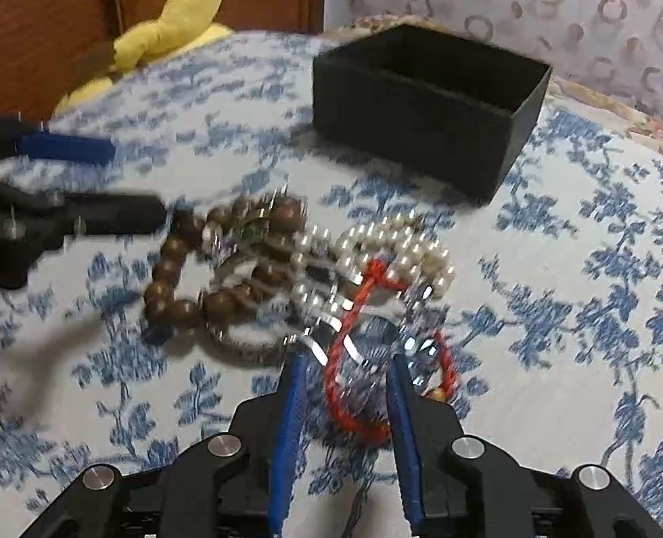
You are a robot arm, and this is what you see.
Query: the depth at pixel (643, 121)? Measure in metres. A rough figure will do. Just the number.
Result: 1.00
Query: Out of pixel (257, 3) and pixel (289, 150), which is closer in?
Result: pixel (289, 150)
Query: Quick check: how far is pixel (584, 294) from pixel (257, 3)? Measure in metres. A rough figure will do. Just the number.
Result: 1.25
